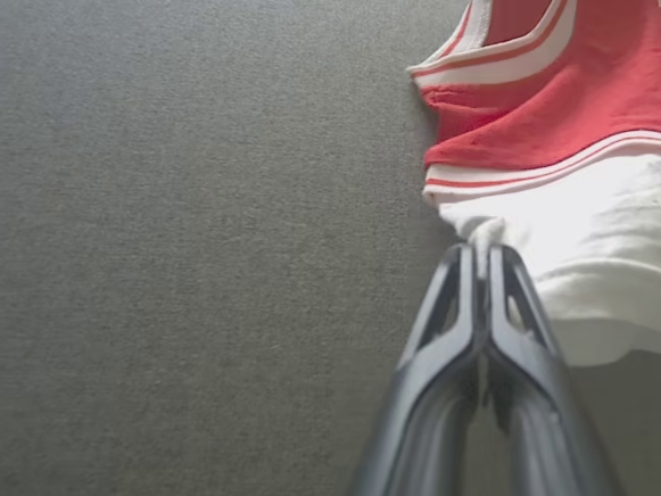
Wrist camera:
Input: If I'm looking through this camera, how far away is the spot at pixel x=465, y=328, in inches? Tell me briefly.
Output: Seen from the camera, the spot at pixel x=465, y=328 lies at a depth of 3.3 in.
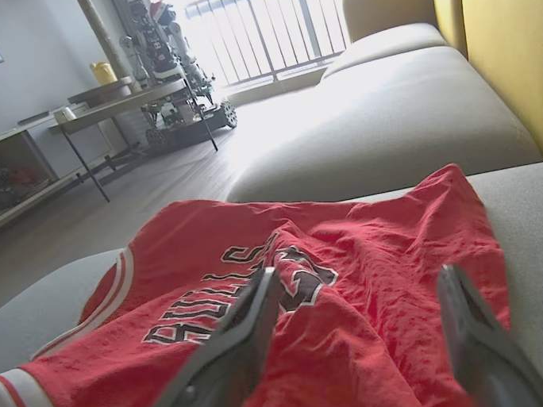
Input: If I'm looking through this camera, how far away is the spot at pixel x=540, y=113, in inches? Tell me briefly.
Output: Seen from the camera, the spot at pixel x=540, y=113 lies at a depth of 21.1 in.
